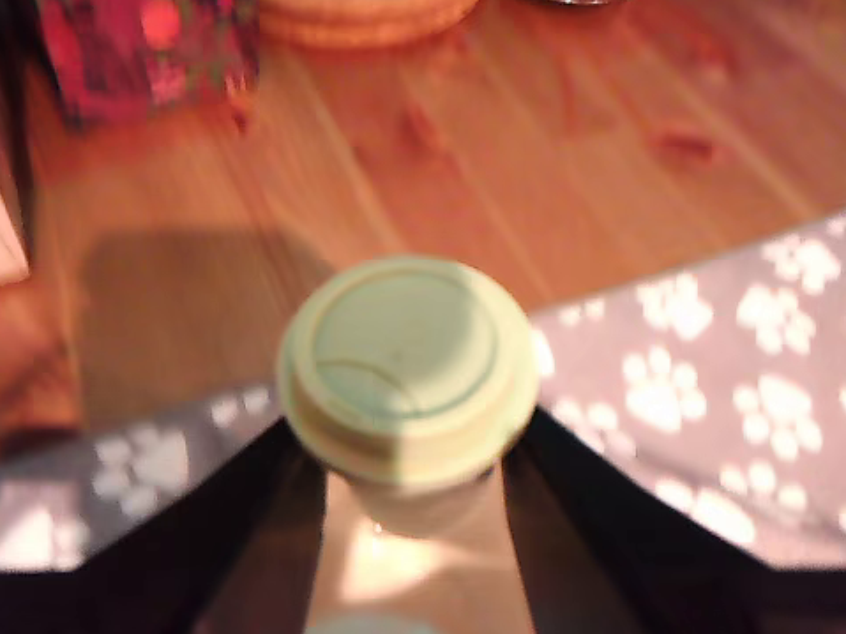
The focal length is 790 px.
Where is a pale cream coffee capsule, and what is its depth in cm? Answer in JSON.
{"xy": [407, 366], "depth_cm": 10.4}
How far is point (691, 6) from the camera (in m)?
0.492
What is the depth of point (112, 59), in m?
0.353
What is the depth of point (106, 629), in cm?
5.6
